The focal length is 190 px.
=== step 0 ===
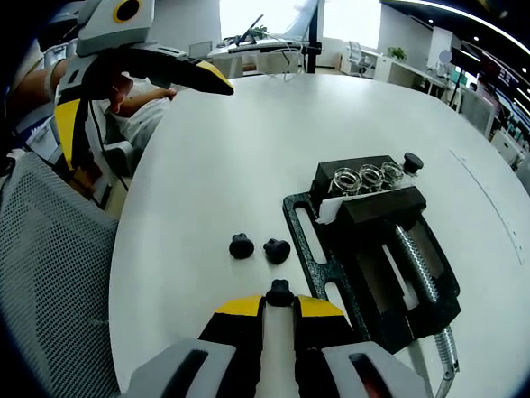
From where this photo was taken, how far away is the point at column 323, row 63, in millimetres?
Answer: ~3567 mm
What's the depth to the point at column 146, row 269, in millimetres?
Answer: ~138 mm
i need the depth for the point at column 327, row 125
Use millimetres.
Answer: ~273 mm
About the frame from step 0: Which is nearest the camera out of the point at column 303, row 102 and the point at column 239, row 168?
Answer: the point at column 239, row 168
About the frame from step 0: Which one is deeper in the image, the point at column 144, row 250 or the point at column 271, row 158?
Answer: the point at column 271, row 158
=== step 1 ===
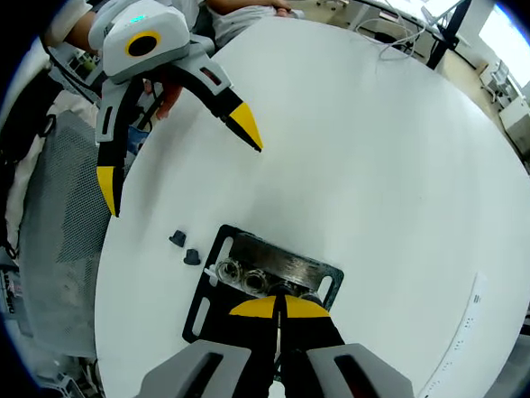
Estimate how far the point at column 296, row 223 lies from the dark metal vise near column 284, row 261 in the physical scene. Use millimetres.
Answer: ~58 mm
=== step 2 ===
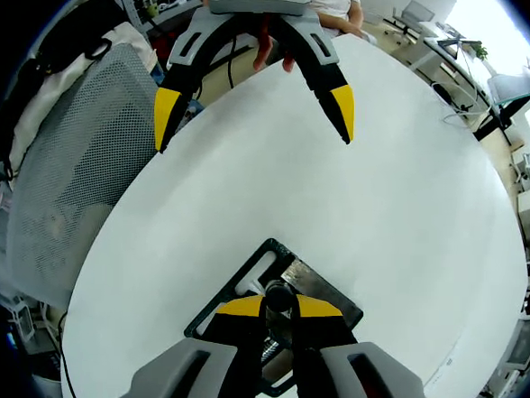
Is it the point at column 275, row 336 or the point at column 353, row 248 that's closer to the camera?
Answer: the point at column 275, row 336
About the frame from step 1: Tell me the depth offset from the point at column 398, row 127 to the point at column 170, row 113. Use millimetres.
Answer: ~42 mm
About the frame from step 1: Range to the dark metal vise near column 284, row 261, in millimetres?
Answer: ~150 mm
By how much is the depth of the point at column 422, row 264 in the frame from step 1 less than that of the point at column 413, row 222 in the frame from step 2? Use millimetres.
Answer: 28 mm
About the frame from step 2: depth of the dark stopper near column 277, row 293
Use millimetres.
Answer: ~115 mm
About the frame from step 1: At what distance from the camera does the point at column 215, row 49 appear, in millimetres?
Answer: ~613 mm
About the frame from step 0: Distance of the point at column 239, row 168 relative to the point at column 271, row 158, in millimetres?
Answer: ~41 mm
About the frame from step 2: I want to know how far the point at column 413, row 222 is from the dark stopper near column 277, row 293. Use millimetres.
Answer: ~207 mm
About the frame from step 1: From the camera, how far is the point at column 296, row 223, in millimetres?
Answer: ~198 mm
